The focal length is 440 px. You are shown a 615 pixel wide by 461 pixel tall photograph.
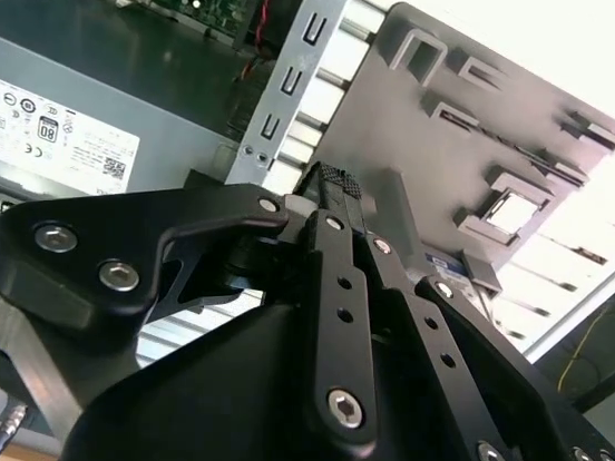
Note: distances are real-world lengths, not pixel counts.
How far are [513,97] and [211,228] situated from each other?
0.32 metres

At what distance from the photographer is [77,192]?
0.743ft

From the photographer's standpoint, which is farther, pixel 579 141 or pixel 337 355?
pixel 579 141

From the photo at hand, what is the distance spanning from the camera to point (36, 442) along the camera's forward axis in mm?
1015

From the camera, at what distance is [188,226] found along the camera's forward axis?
3.68 inches

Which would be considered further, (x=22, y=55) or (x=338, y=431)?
(x=22, y=55)

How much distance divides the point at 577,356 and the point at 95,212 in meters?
2.03

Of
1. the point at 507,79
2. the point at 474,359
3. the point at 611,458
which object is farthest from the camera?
the point at 507,79

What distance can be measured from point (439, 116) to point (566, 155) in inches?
4.94

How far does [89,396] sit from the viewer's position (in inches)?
2.58

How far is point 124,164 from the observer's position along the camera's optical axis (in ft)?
0.71

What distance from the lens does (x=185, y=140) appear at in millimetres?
208

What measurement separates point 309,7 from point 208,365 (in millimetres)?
138

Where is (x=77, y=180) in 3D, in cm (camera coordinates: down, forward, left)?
(-2.5, 22.2, 11.8)

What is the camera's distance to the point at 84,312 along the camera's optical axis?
0.222 feet

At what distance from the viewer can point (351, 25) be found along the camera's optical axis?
0.32 metres

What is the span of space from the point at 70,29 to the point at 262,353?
221 millimetres

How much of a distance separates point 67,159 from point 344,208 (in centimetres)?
15.2

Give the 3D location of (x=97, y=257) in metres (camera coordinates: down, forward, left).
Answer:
(0.005, 0.075, 0.036)

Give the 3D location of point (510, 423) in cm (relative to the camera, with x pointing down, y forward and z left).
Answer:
(4.2, 9.8, -4.5)

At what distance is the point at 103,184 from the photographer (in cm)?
22.3

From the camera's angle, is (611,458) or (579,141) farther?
(579,141)

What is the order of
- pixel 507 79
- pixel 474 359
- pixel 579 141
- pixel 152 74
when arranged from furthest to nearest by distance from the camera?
1. pixel 579 141
2. pixel 507 79
3. pixel 152 74
4. pixel 474 359
